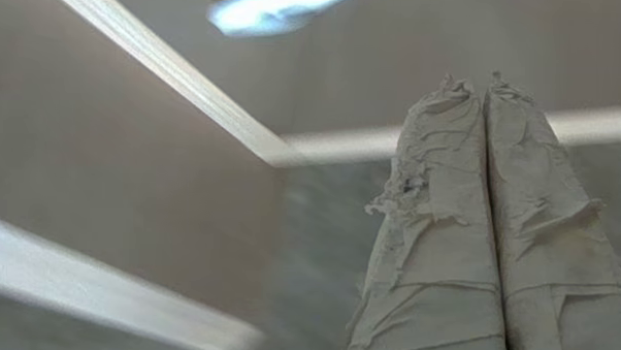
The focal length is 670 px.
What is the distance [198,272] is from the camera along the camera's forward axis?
11.31 inches

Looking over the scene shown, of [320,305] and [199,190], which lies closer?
[199,190]

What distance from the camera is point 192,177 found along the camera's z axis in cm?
28.5

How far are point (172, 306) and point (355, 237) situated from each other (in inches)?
6.07

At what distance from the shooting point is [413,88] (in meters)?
0.282

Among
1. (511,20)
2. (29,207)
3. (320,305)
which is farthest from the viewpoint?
(320,305)

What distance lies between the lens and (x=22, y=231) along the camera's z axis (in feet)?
0.727

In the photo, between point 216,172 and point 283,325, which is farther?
point 283,325

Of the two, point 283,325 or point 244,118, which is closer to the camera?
point 244,118

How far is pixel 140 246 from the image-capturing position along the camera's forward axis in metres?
0.262

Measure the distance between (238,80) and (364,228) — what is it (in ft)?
0.527

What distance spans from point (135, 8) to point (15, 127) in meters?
0.055

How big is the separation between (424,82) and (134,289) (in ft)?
0.456

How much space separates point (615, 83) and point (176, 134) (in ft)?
0.568

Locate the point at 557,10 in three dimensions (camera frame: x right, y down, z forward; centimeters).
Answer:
(10.2, -6.8, 26.2)

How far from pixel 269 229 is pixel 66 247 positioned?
11.2cm

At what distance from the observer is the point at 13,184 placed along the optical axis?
0.220 metres

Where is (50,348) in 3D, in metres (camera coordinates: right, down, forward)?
(-0.172, 0.116, 0.492)

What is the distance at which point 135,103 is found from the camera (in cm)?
26.1

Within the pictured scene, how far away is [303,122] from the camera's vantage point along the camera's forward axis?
11.88 inches

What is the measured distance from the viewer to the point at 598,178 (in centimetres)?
35.2

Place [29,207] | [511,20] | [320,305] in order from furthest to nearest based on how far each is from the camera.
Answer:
[320,305] > [511,20] > [29,207]

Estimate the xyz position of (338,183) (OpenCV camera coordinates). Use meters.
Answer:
(0.019, 0.005, 0.431)
